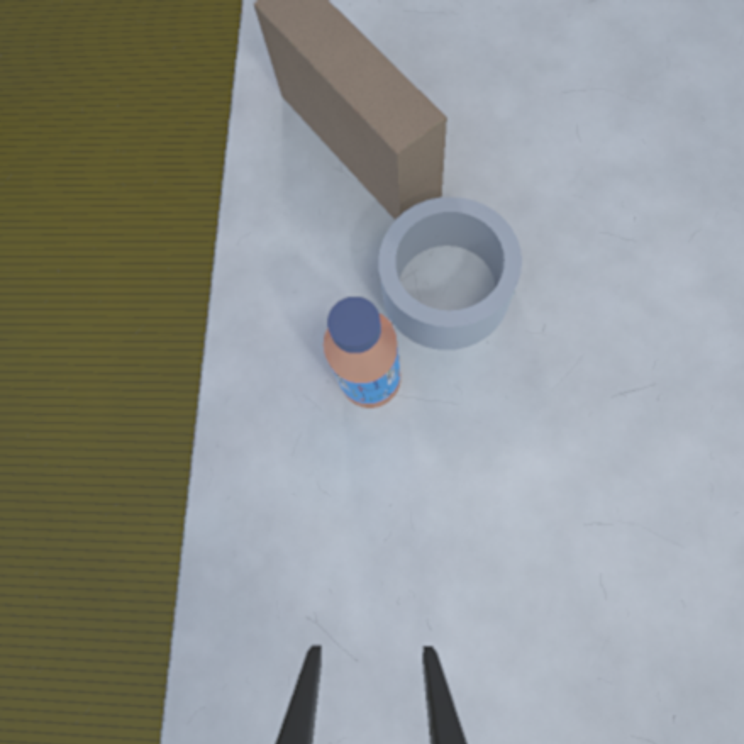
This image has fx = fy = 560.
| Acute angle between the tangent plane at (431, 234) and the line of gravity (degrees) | 0 degrees |
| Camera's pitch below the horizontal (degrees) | 72 degrees |
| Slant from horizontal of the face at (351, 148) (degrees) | 90 degrees |
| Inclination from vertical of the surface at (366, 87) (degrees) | 90 degrees |
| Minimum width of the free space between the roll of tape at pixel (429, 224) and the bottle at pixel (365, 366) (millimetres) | 20 mm |
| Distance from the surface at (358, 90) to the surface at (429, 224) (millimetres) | 101 mm |
